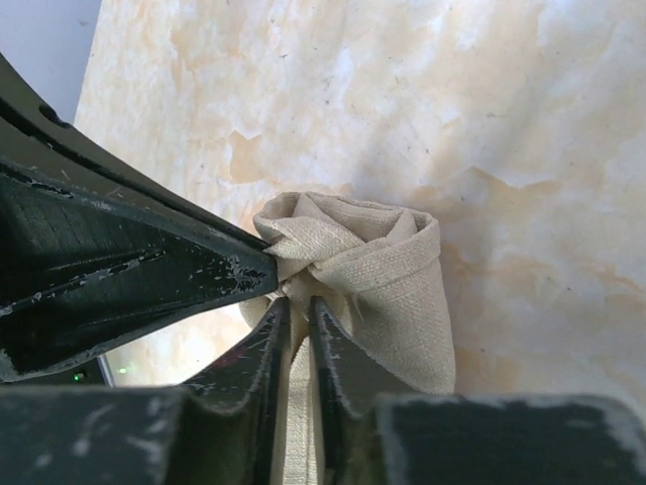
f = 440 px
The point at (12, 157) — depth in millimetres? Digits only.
99

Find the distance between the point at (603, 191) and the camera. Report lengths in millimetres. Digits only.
120

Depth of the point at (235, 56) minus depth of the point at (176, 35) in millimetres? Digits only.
-56

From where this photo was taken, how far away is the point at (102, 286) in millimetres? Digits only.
125

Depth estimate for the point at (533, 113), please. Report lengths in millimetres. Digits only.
133

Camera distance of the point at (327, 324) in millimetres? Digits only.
114

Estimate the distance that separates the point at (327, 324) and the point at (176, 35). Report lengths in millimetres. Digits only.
278

